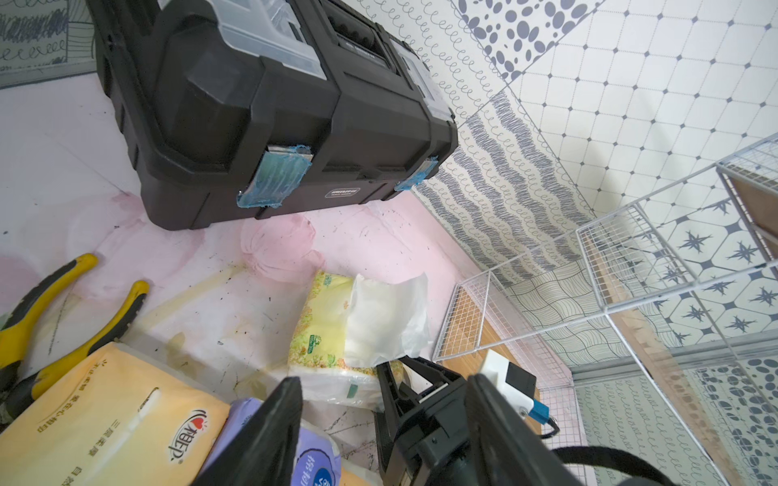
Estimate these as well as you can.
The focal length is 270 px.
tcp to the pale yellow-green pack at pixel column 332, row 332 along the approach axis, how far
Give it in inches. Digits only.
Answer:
4.5
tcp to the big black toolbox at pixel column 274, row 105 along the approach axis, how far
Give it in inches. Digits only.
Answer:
5.6
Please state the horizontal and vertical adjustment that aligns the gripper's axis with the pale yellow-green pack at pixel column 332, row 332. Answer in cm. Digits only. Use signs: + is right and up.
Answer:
(-4.5, -9.0)
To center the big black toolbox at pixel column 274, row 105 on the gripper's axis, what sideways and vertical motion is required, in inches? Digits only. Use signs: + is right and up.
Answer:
(-3.0, 3.1)
